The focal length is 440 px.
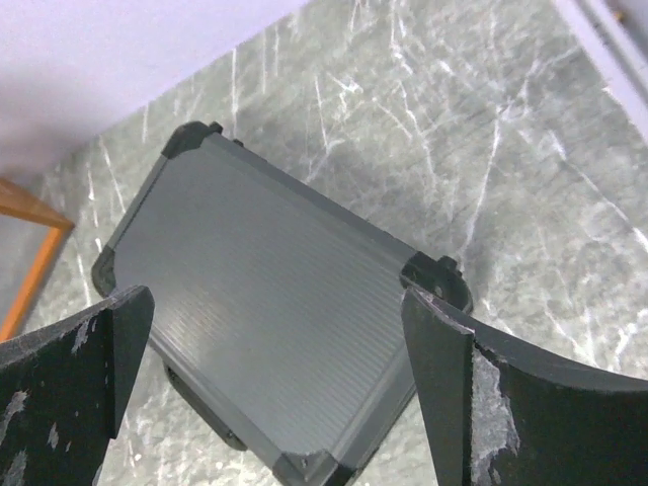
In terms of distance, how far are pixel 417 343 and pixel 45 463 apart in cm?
9.9

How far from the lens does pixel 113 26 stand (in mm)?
491

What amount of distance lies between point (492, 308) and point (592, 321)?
0.248ft

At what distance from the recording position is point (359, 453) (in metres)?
0.33

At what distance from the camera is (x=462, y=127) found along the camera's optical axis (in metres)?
0.44

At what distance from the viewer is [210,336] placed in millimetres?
382

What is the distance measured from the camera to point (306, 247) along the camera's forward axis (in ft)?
1.20

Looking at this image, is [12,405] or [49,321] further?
[49,321]

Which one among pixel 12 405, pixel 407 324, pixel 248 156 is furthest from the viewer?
pixel 248 156

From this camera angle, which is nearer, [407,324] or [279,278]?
[407,324]

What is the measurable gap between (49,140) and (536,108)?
633 mm

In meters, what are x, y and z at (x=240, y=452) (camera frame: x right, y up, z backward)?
(-0.088, -0.218, -0.453)

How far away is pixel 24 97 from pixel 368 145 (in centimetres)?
44.6

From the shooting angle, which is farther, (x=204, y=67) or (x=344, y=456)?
(x=204, y=67)

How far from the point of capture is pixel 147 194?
442 mm

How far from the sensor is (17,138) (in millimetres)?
594

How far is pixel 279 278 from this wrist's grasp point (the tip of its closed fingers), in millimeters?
222

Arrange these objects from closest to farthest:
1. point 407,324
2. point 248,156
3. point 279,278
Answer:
point 407,324
point 279,278
point 248,156

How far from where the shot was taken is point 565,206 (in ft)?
1.30

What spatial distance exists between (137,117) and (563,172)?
1.749 feet

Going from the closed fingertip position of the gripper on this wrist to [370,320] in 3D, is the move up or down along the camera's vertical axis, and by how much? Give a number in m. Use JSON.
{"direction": "down", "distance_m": 0.041}

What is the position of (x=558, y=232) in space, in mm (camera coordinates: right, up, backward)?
(203, 9, -395)

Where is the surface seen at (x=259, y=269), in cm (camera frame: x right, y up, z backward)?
(-5.6, -2.3, -37.8)

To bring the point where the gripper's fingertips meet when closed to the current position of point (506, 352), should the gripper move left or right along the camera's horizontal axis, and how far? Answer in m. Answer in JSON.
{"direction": "right", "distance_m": 0.052}

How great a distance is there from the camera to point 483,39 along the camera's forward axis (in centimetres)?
45.3

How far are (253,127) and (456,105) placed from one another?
234 millimetres

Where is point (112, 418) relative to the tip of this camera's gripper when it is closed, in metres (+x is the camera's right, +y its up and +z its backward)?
(-0.042, -0.031, 0.031)
